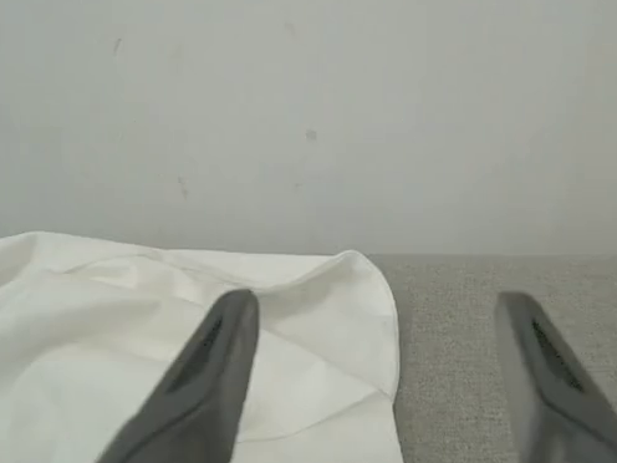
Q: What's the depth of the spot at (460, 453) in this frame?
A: 23.5 cm
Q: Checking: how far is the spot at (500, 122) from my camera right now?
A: 48.7 cm
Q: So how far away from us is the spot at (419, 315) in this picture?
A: 33.2 cm
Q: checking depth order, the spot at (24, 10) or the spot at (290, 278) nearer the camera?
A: The spot at (290, 278)
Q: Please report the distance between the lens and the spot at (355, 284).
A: 33.1 cm
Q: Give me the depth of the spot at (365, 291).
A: 32.7 cm
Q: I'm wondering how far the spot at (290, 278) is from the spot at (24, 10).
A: 36.2 cm
